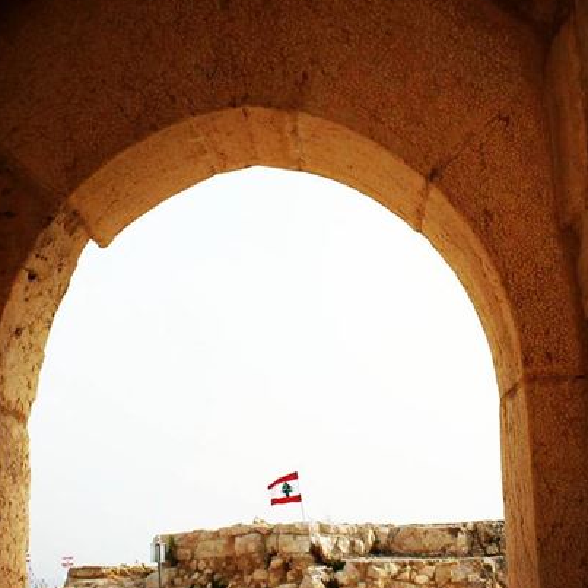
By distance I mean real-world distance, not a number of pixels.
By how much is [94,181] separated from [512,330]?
148 centimetres

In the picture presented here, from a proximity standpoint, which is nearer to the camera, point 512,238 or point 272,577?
point 512,238

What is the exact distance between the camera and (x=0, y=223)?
347 centimetres

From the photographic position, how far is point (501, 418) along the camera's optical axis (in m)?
3.78

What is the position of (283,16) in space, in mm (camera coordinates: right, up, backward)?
(-35, 947, -3571)

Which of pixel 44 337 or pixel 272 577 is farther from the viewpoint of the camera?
pixel 272 577

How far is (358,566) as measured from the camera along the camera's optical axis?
12.4 meters

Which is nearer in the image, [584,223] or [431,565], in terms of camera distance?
[584,223]

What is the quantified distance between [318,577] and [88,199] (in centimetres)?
962

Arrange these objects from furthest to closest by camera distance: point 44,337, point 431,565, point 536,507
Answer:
point 431,565 → point 44,337 → point 536,507

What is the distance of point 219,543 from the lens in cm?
1431

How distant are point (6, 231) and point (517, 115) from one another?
1.73 metres

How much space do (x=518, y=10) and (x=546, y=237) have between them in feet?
2.53

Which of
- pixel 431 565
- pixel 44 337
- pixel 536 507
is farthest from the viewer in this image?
pixel 431 565

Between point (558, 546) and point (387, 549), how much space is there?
1059cm

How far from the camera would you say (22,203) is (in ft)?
11.5

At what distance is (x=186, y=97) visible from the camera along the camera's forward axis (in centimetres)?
355

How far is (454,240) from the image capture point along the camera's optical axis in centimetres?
373

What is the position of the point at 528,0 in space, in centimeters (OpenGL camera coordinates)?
(76, 95, -341)

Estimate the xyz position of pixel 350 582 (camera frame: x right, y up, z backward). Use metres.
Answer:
(0.66, -3.36, -12.25)

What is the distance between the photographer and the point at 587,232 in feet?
10.4

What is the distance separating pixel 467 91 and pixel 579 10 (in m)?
0.49

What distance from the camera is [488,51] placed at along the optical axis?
349 centimetres
